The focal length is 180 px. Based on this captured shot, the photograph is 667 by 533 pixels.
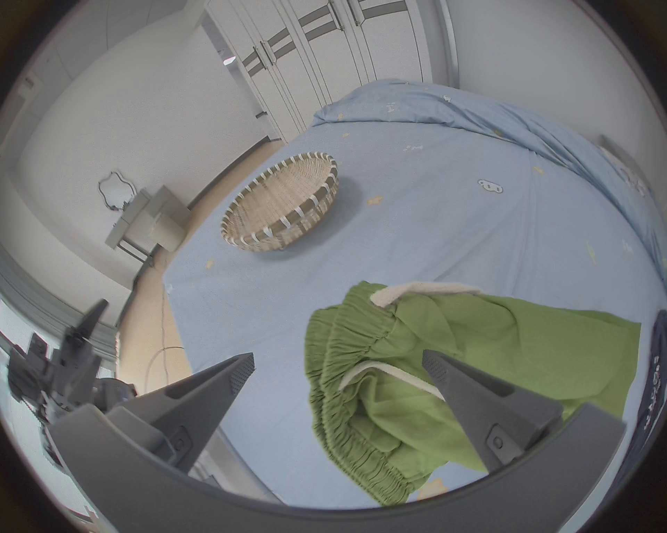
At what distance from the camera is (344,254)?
0.988 ft

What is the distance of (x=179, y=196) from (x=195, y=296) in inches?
101.05

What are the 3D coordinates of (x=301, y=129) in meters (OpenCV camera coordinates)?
(-0.300, -1.300, 1.433)

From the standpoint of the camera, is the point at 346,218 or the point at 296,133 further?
the point at 296,133

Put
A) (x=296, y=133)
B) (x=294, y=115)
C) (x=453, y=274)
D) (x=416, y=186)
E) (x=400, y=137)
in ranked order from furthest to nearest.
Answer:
1. (x=296, y=133)
2. (x=294, y=115)
3. (x=400, y=137)
4. (x=416, y=186)
5. (x=453, y=274)

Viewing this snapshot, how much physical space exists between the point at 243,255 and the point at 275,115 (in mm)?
1835

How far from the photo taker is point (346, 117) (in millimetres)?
629

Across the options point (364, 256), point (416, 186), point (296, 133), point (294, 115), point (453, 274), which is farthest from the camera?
point (296, 133)

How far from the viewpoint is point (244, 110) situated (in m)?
2.14

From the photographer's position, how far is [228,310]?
337mm

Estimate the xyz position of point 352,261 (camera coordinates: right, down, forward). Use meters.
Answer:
(0.032, -0.010, 0.289)

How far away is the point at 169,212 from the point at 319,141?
7.629 feet

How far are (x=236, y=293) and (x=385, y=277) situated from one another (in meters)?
0.30

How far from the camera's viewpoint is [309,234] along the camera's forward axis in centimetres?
35.2

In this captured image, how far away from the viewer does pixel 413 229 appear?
27.8 centimetres

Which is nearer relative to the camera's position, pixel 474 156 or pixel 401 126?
pixel 474 156

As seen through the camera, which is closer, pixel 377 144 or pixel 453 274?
pixel 453 274

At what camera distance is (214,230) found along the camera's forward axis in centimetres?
53.8

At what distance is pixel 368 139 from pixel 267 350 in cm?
63.1

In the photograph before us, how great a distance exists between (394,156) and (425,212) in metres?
0.22

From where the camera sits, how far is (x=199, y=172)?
6.707ft

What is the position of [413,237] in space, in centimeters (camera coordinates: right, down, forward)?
(12.9, -4.8, 27.2)

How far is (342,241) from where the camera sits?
1.034 ft
